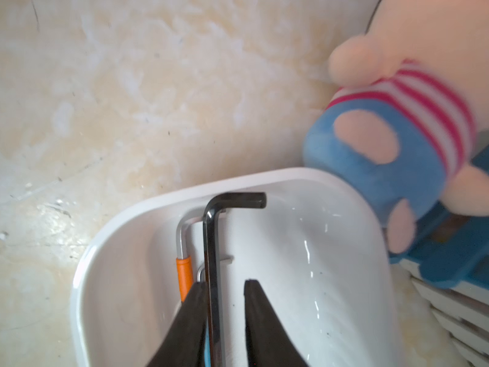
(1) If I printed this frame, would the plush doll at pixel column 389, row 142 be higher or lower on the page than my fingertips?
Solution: higher
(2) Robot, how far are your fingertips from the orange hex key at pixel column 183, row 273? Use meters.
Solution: 0.064m
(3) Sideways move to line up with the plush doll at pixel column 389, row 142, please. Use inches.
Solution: 3.1in to the right
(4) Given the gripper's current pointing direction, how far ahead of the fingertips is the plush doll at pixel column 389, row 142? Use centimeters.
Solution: 4.0cm
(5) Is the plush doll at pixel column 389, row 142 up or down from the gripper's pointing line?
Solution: up
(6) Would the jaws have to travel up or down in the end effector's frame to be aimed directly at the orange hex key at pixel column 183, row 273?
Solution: down
